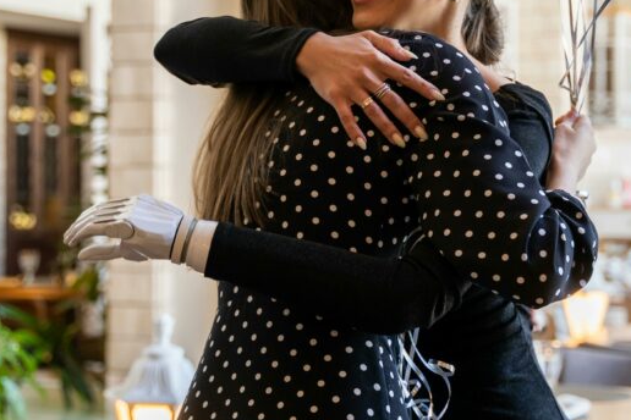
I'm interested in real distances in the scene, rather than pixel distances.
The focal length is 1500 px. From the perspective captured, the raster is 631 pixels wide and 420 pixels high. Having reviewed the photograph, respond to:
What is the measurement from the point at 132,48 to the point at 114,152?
48 centimetres

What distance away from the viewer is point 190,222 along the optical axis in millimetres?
1436

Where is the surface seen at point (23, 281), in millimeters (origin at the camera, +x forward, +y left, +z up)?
(11137, 2137, -523)

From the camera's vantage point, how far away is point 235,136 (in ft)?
5.13

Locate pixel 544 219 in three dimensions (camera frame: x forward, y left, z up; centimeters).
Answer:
(136, -21, -1)

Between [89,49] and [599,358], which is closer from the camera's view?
[599,358]

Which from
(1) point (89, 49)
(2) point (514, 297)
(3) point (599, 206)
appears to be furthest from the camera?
(1) point (89, 49)

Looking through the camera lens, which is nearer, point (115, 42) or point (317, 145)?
point (317, 145)

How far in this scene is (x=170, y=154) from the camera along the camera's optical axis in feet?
22.4

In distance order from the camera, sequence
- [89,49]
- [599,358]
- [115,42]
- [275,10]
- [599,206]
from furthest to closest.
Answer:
[89,49] → [599,206] → [115,42] → [599,358] → [275,10]

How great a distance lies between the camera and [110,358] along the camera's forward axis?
273 inches

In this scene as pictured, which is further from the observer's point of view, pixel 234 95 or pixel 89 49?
pixel 89 49

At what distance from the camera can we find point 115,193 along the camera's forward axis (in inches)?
272

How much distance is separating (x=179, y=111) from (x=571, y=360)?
2295 millimetres

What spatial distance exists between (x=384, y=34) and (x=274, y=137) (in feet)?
0.49

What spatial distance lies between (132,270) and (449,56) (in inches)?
217

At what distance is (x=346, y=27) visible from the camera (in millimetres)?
1610

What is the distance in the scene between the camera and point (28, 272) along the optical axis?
11442 mm

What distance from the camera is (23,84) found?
1609 centimetres

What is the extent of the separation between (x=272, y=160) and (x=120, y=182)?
5448 millimetres

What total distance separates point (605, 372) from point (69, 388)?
13.6ft

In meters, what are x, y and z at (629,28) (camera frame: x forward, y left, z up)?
(14.06, -2.96, 1.72)

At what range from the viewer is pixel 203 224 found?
1.43 m
